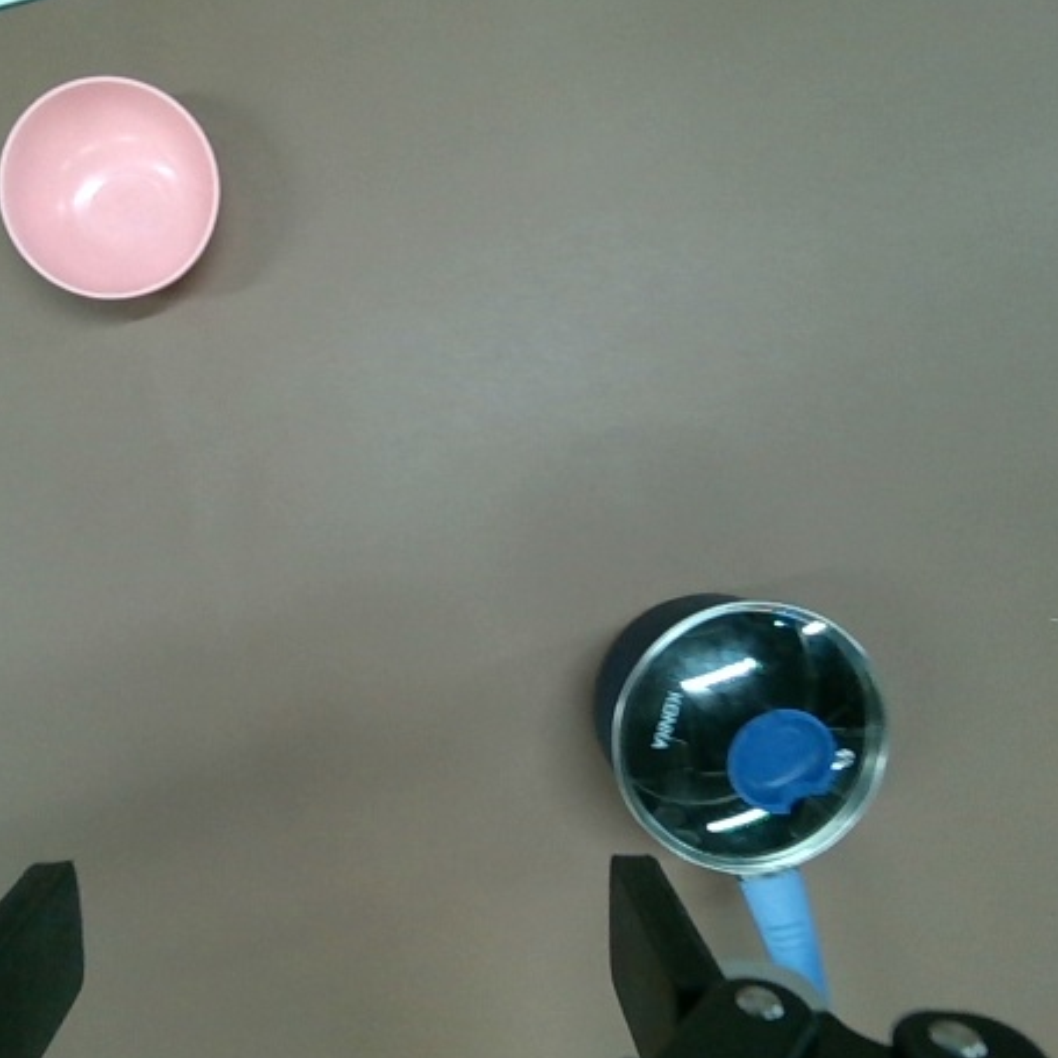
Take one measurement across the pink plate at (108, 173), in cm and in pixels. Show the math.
Actual size ≈ 13.6 cm
Edge pixels: (109, 77), (109, 298)
Size in pixels = 298 - 77 = 221 px
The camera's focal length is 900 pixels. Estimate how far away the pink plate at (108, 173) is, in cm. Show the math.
Distance = focal length * actual size / size in pixels = 900 * 13.6 / 221 = 55.4 cm
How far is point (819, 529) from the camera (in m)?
0.630
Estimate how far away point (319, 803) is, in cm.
63.8
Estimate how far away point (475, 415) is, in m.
0.621
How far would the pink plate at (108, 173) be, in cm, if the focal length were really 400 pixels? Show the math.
Distance = focal length * actual size / size in pixels = 400 * 13.6 / 221 = 24.6 cm
